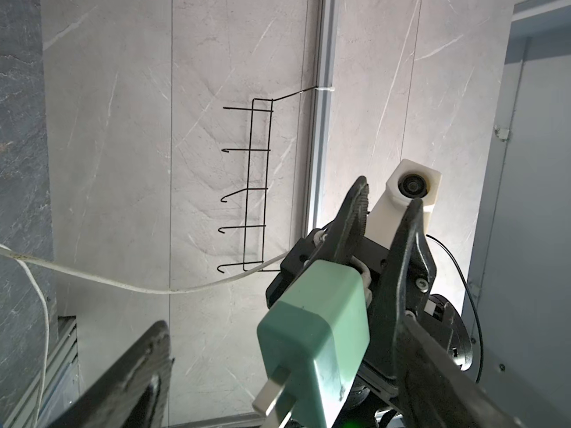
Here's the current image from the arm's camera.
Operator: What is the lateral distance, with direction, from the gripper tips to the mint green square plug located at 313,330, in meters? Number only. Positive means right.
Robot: +0.010
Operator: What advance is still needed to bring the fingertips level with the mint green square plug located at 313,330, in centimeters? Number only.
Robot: 0.5
